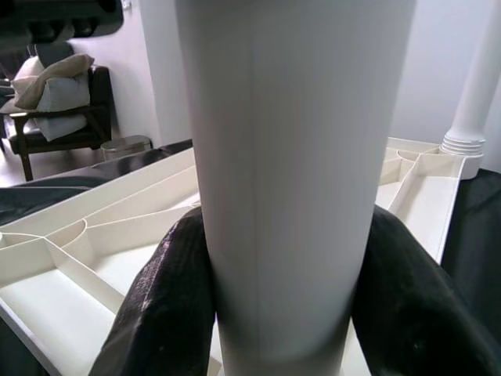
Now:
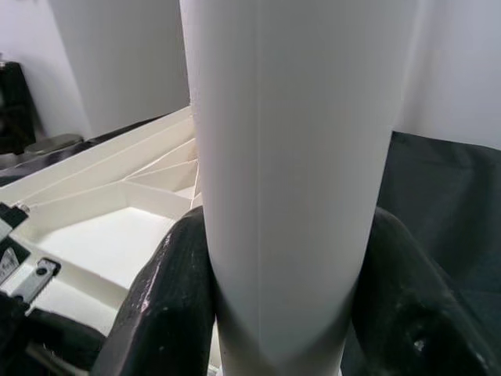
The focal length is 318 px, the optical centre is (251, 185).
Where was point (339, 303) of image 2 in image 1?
on the gripper
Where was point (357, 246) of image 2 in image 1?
on the gripper
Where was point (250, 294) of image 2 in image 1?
moved
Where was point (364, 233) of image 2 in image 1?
on the gripper
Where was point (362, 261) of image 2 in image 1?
on the gripper
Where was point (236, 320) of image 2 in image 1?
on the gripper
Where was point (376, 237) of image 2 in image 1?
on the gripper
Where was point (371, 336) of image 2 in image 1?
on the gripper
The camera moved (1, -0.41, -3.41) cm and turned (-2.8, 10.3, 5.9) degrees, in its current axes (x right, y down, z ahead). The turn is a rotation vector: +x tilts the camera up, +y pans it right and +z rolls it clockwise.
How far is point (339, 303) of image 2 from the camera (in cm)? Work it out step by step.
In image 1: it moves with the camera, so can't triangulate
Estimated depth ≈ 6.5 cm
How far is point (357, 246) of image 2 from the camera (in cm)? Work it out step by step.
In image 1: it moves with the camera, so can't triangulate
Estimated depth ≈ 6.2 cm
